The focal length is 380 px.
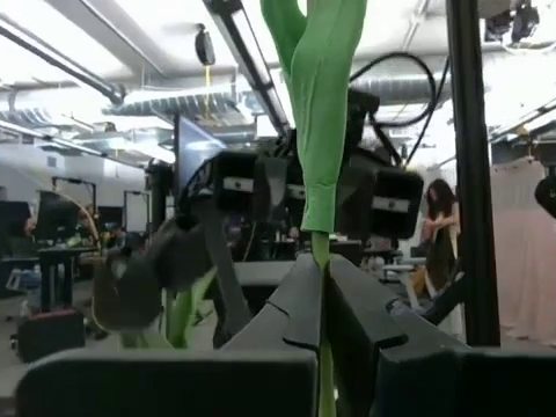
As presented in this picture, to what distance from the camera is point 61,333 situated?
347.3 cm

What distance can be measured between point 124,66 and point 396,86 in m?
2.939

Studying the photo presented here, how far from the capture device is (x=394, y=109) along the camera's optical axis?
4325mm

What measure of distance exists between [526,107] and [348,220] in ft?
15.575

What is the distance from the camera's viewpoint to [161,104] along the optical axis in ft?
14.683

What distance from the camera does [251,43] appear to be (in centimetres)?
241.3

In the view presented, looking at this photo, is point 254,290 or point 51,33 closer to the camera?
point 254,290

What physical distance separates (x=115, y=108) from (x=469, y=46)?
4.644m

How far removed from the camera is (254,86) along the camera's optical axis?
3071 millimetres

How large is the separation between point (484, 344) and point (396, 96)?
13.402 ft

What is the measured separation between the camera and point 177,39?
372.3 centimetres

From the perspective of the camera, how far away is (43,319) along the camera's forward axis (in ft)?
11.200

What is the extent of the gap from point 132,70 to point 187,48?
73.2 cm

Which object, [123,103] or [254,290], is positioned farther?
[123,103]

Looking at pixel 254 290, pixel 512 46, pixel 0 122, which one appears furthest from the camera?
pixel 0 122

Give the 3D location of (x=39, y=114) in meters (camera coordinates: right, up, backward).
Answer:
(-2.777, 1.101, -4.454)

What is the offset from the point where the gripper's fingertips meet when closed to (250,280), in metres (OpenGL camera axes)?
(-0.098, -0.207, -1.069)

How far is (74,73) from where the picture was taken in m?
3.840

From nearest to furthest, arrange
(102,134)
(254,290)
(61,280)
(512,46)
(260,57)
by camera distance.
1. (254,290)
2. (260,57)
3. (512,46)
4. (61,280)
5. (102,134)

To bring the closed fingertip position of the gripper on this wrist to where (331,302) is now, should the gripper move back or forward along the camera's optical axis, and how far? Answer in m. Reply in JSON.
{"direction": "back", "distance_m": 0.020}

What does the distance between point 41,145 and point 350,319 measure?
19.740ft

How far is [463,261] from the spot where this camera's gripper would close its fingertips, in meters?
0.485

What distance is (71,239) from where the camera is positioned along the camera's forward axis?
160.13 inches

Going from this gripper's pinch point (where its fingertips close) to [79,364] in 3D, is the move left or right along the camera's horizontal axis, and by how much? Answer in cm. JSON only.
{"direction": "left", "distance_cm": 3.2}

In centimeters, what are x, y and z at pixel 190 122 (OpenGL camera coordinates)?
(-29.4, 29.1, -128.2)

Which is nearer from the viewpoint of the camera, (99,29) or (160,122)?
(99,29)

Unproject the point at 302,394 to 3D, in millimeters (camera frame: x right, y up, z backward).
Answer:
(2, -18, -35)
